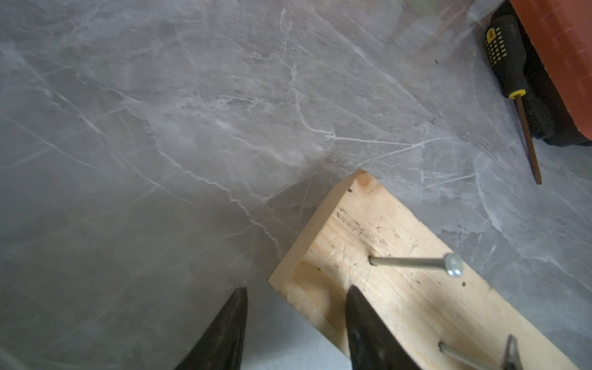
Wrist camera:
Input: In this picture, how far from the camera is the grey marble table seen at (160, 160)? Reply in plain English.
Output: About 0.132m.
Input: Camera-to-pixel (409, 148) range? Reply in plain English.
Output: About 0.188m from the camera.
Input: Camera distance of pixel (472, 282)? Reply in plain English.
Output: The camera is 0.119m from pixel (472, 282).
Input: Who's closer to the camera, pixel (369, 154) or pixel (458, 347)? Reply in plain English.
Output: Looks like pixel (458, 347).
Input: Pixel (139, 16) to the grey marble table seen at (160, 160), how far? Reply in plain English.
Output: About 0.111m apart.
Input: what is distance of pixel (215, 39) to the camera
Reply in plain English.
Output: 0.167m, roughly.
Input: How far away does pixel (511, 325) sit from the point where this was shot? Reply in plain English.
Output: Approximately 0.118m.
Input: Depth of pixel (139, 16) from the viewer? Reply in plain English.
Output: The depth is 0.156m.
